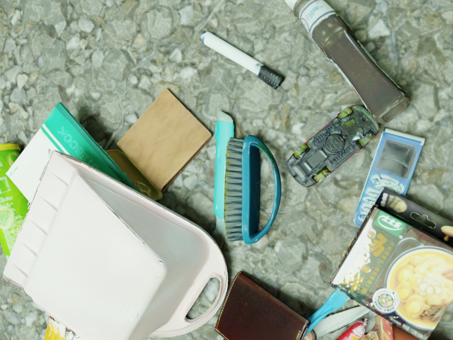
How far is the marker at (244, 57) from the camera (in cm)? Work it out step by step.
Edge pixels: (201, 33), (281, 84)
Actual size across the line of sight: about 12.6 cm
Size in the image = sqrt((281 - 201)^2 + (84 - 33)^2) = 95 px
Focal length: about 430 px
Depth = focal length * actual size / size in the image = 430 * 12.6 / 95 = 57.0 cm
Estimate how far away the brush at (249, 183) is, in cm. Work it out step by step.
Edge pixels: (251, 135), (249, 244)
Actual size across the line of sight: about 14.3 cm
Size in the image = sqrt((251 - 249)^2 + (244 - 135)^2) = 109 px
Depth = focal length * actual size / size in the image = 430 * 14.3 / 109 = 56.4 cm
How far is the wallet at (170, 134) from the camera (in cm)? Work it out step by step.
Edge pixels: (189, 111), (138, 169)
Actual size across the line of sight: about 11.2 cm
Size in the image = sqrt((189 - 138)^2 + (169 - 111)^2) = 77 px
Depth = focal length * actual size / size in the image = 430 * 11.2 / 77 = 62.5 cm
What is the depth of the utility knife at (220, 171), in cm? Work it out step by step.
Edge pixels: (224, 112), (224, 234)
Actual size across the line of sight: about 17.0 cm
Size in the image = 234 - 112 = 122 px
Depth = focal length * actual size / size in the image = 430 * 17.0 / 122 = 59.9 cm
